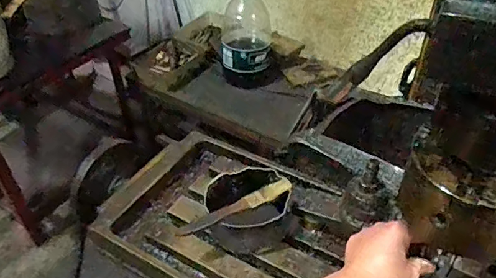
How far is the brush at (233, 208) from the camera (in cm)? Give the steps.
Edges: (180, 235), (290, 182)
Physical size parallel to the image plane: about 14.9 cm
Size in pixels = sqrt((290 - 180)^2 + (235 - 182)^2) = 122 px
Focal length: about 440 px
Distance = focal length * physical size / size in pixels = 440 * 14.9 / 122 = 53.7 cm
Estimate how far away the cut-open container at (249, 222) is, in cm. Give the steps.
Edges: (203, 201), (289, 201)
Physical size parallel to the image plane: about 11.4 cm
Size in pixels = 289 - 203 = 86 px
Distance = focal length * physical size / size in pixels = 440 * 11.4 / 86 = 58.3 cm
